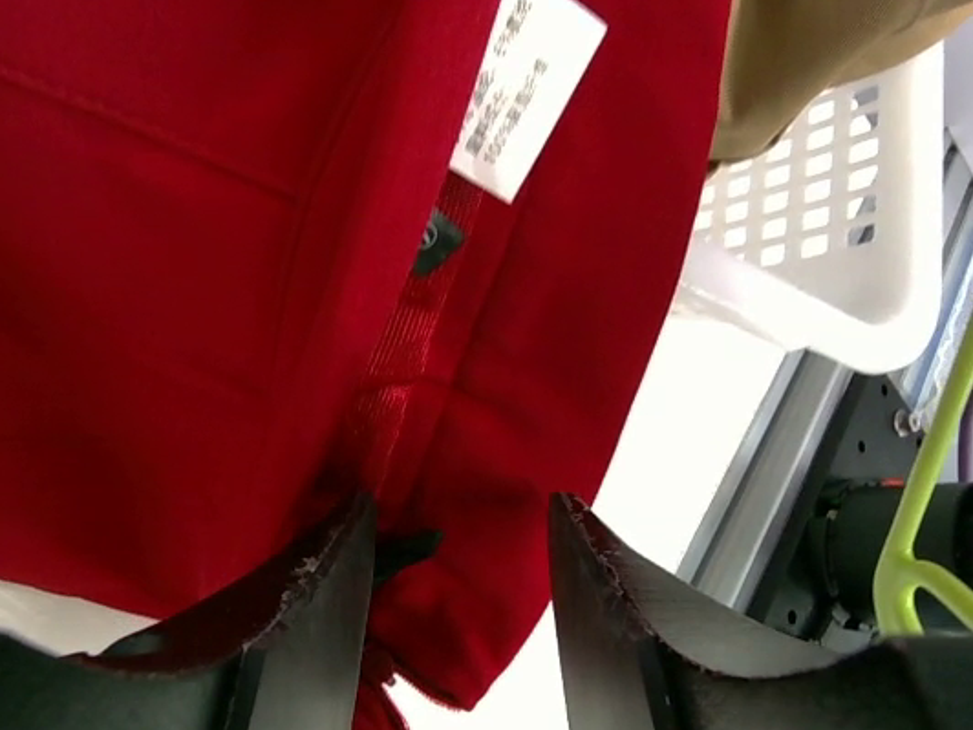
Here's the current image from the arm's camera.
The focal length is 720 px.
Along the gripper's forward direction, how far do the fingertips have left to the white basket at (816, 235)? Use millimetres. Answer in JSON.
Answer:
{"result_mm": 113}
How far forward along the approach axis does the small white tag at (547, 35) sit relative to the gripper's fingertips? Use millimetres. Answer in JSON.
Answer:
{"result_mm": 31}
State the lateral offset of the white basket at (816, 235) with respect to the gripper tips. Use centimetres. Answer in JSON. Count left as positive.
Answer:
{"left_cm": -12.0}
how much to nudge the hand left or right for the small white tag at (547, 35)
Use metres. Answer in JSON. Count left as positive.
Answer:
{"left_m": -0.015}
